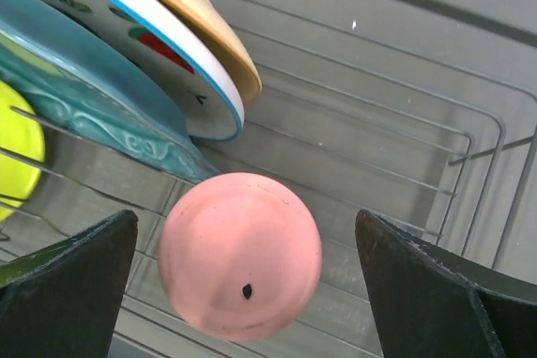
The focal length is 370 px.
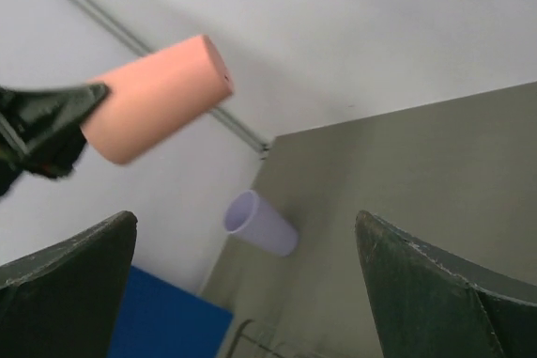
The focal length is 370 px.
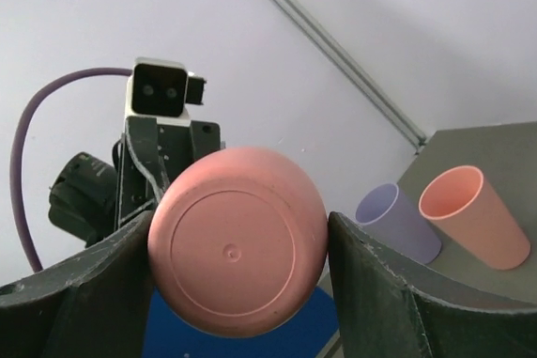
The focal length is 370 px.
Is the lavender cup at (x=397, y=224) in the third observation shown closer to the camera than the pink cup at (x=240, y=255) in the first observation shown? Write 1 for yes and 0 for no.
0
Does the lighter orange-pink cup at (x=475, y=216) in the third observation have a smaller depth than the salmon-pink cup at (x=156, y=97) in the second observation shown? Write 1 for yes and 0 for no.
0
